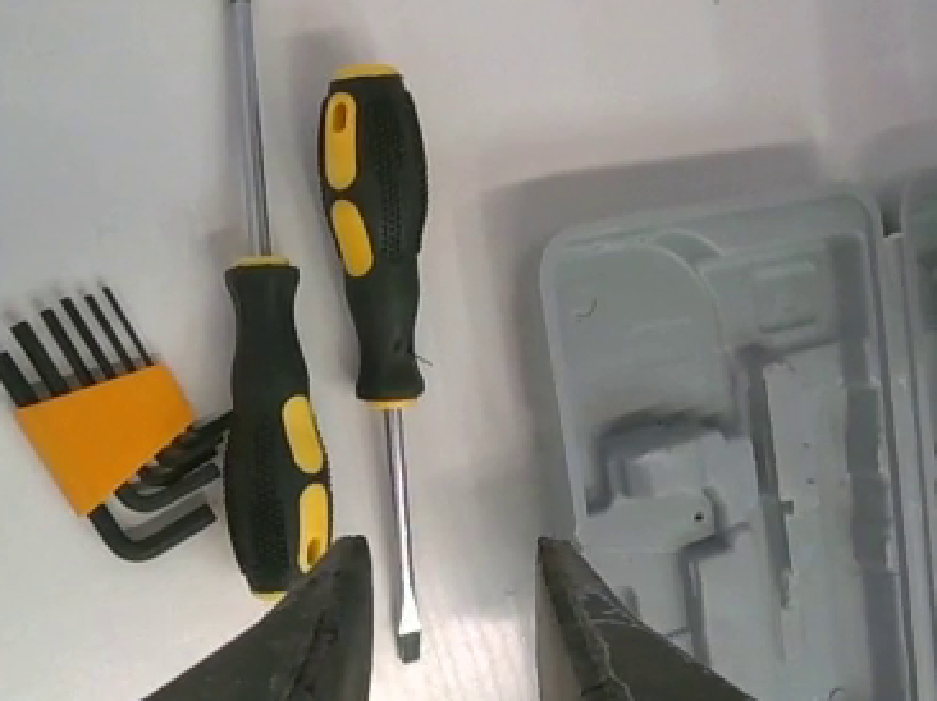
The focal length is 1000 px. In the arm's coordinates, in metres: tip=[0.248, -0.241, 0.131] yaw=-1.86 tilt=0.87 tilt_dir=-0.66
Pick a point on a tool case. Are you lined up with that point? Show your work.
Tool case: at (807, 505)
Spot straight below the gripper: (295, 493)
Error right in the picture ≈ 0.173 m
Error up in the picture ≈ -0.016 m
Picture right, in the arm's axes = (cos(yaw), sin(yaw)) = (cos(-1.86), sin(-1.86)) = (-0.285, -0.958)
Picture up, in the arm's axes = (-sin(yaw), cos(yaw)) = (0.958, -0.285)
Move = error right * picture right + error up * picture up = 0.173 * (-0.285, -0.958) + (-0.016) * (0.958, -0.285) = (-0.065, -0.161) m
Goal = tip + move = (0.248, -0.241) + (-0.065, -0.161) = (0.183, -0.402) m
Length of the move = sqrt((-0.065)^2 + (-0.161)^2) = 0.174 m
Lined up (within 0.02 m)? 0.174 >= 0.02, so no
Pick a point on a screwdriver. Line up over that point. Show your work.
Screwdriver: at (369, 149)
Spot straight below the gripper: (295, 493)
Error right in the picture ≈ 0.019 m
Error up in the picture ≈ 0.081 m
Picture right, in the arm's axes = (cos(yaw), sin(yaw)) = (cos(-1.86), sin(-1.86)) = (-0.285, -0.958)
Picture up, in the arm's axes = (-sin(yaw), cos(yaw)) = (0.958, -0.285)
Move = error right * picture right + error up * picture up = 0.019 * (-0.285, -0.958) + 0.081 * (0.958, -0.285) = (0.072, -0.041) m
Goal = tip + move = (0.248, -0.241) + (0.072, -0.041) = (0.320, -0.282) m
Length of the move = sqrt(0.072^2 + (-0.041)^2) = 0.083 m
Lined up already (within 0.02 m)? 0.083 >= 0.02, so no
